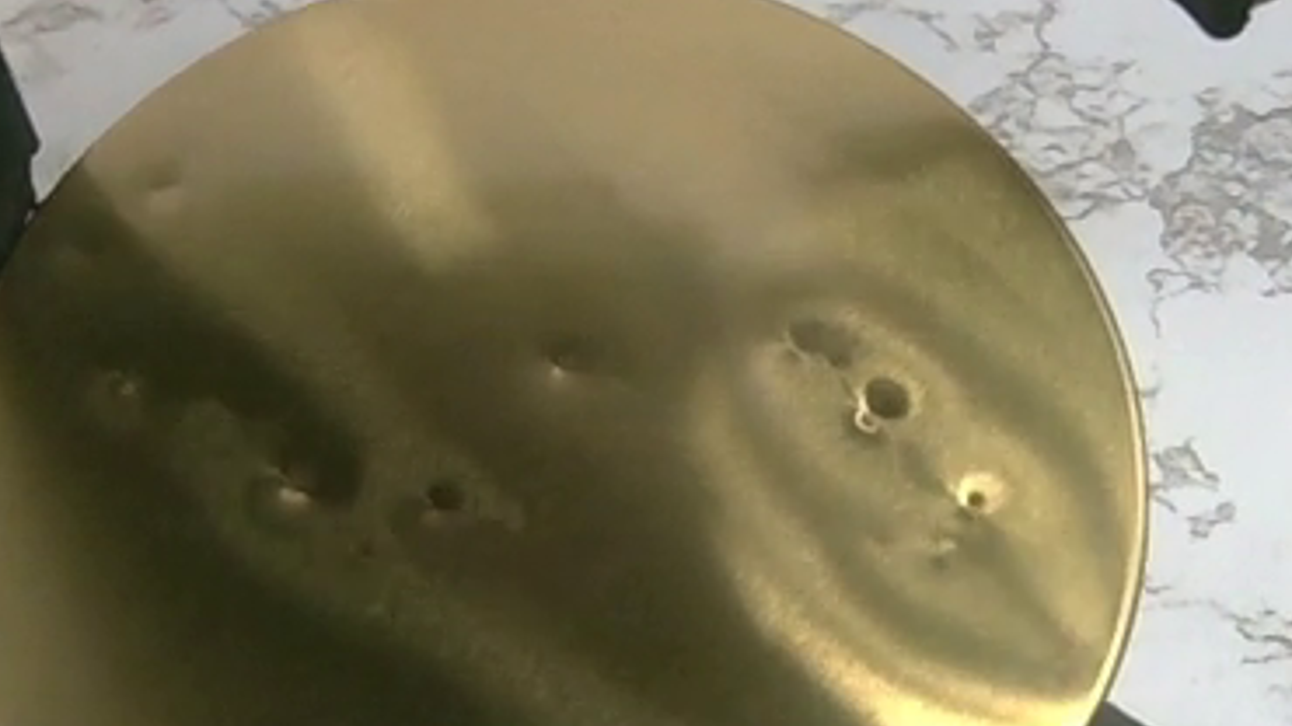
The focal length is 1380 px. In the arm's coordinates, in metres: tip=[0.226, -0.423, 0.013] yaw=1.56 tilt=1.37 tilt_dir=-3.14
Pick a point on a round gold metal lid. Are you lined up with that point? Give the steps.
Round gold metal lid: at (546, 493)
Going straight down, the gripper lands at: (563, 654)
Offset right in the image ≈ 0.004 m
Offset up in the image ≈ -0.012 m, after correcting for the viewing angle (in raw pixels, the point is above the landing spot)
Image right, in the arm's axes = (cos(yaw), sin(yaw)) = (cos(1.56), sin(1.56)) = (0.011, 1.000)
Image up, in the arm's axes = (-sin(yaw), cos(yaw)) = (-1.000, 0.011)
Move = offset right * image right + offset up * image up = 0.004 * (0.011, 1.000) + (-0.012) * (-1.000, 0.011) = (0.012, 0.004) m
New position = tip + move = (0.226, -0.423) + (0.012, 0.004) = (0.238, -0.419) m
Distance to move = sqrt(0.012^2 + 0.004^2) = 0.013 m
Lined up (within 0.02 m)? 0.013 < 0.02, so yes
